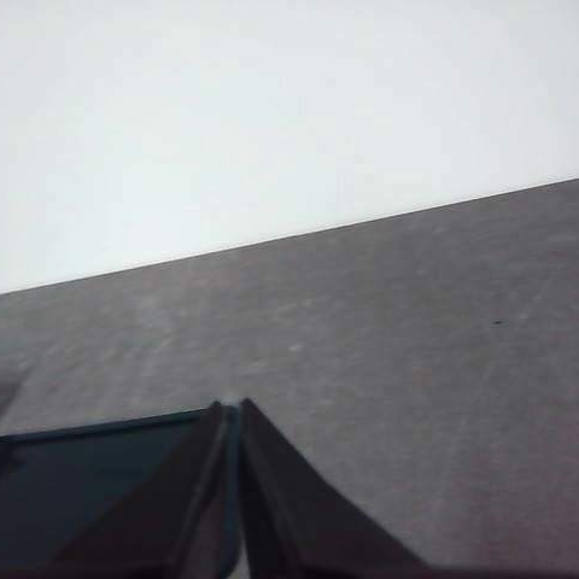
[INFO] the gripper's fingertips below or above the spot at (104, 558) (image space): above
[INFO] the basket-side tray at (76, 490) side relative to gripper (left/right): left
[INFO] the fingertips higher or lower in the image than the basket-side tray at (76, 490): higher
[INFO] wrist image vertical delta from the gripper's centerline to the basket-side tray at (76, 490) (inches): 9.4 down
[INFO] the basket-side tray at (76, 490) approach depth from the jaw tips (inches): 9.8
